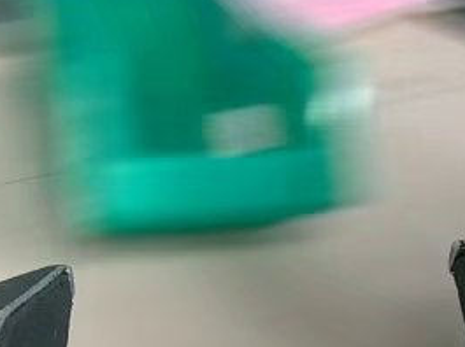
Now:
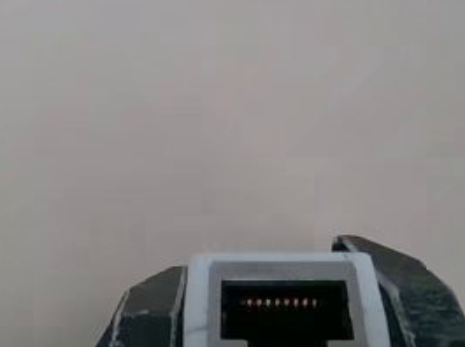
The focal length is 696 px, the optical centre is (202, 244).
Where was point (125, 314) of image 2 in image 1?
on the gripper
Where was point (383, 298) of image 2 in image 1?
on the gripper
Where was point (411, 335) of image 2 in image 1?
on the gripper
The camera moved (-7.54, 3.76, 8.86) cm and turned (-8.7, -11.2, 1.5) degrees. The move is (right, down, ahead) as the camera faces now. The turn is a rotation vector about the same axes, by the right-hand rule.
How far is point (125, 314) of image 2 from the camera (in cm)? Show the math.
Match in image 1: it moves with the camera, so can't triangulate
Depth ≈ 7.4 cm
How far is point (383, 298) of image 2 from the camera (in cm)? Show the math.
Match in image 1: it moves with the camera, so can't triangulate
Depth ≈ 7.5 cm
